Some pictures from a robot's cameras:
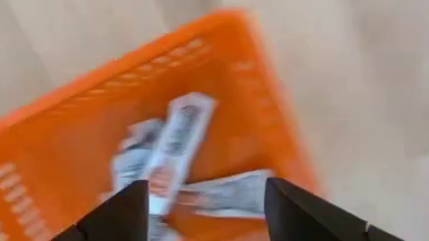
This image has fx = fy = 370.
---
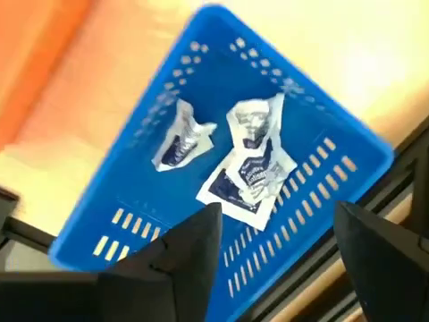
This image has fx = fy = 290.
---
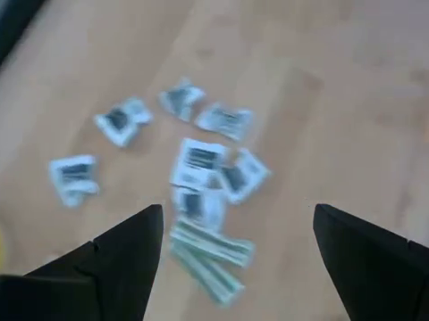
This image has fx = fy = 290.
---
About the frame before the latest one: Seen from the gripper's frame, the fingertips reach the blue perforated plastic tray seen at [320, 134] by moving 3.6 centimeters right, 0.6 centimeters up and 9.0 centimeters forward.
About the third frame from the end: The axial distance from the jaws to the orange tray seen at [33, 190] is 8.2 centimeters.
